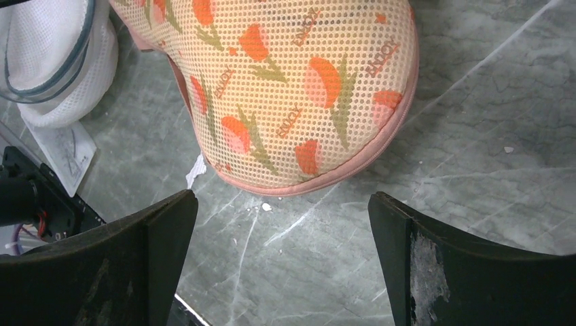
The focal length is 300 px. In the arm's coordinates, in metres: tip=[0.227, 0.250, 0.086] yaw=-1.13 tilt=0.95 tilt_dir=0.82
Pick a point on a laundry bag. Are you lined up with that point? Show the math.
Laundry bag: pixel (297, 69)
Where the gripper would land, going straight down: (313, 191)
Gap right in the picture ≈ -0.007 m
Gap up in the picture ≈ 0.073 m
Picture right, in the arm's axes = (cos(yaw), sin(yaw)) = (cos(-1.13), sin(-1.13)) = (0.427, -0.904)
Picture up, in the arm's axes = (-sin(yaw), cos(yaw)) = (0.904, 0.427)
Move = gap right × picture right + gap up × picture up = -0.007 × (0.427, -0.904) + 0.073 × (0.904, 0.427) = (0.063, 0.037) m
New position = tip + move = (0.227, 0.250) + (0.063, 0.037) = (0.290, 0.287) m
Length of the move = √(0.063² + 0.037²) = 0.073 m
Lined up (within 0.02 m)? 0.073 ≥ 0.02, so no
